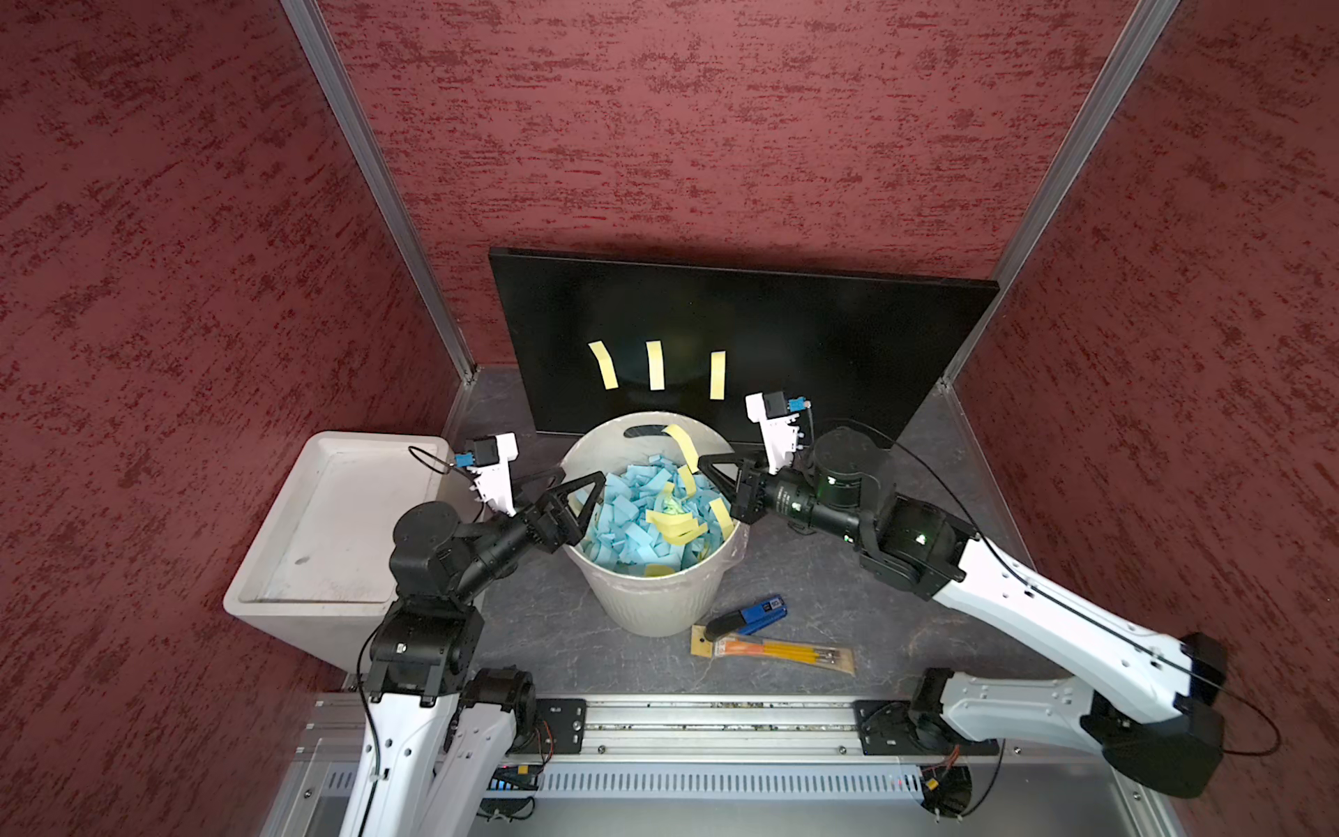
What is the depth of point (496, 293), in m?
0.628
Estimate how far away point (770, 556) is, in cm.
93.6
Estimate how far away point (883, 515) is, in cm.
47.5
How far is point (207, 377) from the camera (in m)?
0.592
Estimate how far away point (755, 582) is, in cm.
90.1
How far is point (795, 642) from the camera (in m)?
0.831
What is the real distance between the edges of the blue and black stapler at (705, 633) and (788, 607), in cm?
15.1
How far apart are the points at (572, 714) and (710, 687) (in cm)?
21.2
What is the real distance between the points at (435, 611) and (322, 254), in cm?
60.9
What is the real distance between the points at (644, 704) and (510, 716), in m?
0.224
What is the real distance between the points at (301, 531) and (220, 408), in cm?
19.4
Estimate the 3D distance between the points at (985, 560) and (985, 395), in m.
0.796
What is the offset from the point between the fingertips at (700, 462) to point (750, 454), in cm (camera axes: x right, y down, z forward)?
5.5, -1.4, -5.5
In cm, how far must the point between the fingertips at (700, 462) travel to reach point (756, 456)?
8.4
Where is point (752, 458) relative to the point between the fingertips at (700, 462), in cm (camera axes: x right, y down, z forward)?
5.6, -1.0, -6.3
